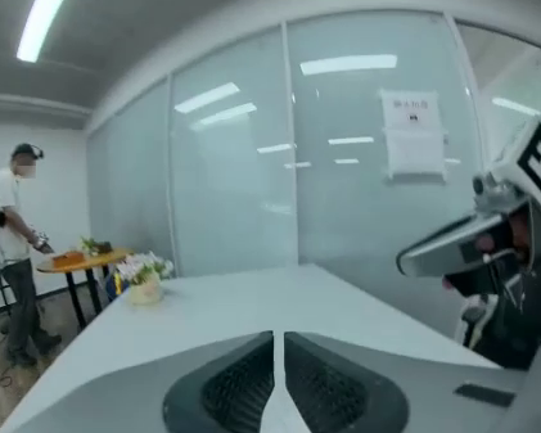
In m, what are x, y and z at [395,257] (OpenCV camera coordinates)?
(0.708, 0.224, 0.967)

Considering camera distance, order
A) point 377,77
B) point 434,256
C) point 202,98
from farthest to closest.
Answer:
1. point 202,98
2. point 377,77
3. point 434,256

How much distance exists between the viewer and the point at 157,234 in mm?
1769

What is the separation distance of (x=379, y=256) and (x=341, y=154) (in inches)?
24.63

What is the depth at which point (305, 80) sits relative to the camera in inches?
43.16

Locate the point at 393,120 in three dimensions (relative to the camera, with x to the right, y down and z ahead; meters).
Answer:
(0.677, -0.551, 0.921)

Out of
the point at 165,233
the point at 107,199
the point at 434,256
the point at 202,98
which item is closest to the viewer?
the point at 434,256

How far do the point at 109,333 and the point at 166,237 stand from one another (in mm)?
1367

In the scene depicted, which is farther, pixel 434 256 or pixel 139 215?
pixel 139 215

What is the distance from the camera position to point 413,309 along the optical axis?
0.91 meters

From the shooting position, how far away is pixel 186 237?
1.59 meters

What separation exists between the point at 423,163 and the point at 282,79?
39.56 inches

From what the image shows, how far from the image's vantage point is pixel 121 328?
1.565 ft

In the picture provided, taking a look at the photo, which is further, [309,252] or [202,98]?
[202,98]

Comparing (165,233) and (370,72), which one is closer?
(370,72)

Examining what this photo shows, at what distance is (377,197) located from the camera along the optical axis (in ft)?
3.28

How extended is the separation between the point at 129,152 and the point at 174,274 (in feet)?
4.83

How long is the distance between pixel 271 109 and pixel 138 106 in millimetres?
1696

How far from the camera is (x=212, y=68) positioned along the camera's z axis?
4.493 feet

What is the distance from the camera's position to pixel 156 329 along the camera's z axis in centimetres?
49.4

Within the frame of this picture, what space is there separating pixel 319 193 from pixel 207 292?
0.81m

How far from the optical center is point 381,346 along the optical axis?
15.28 inches

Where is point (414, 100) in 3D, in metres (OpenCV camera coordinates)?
(0.794, -0.669, 0.860)
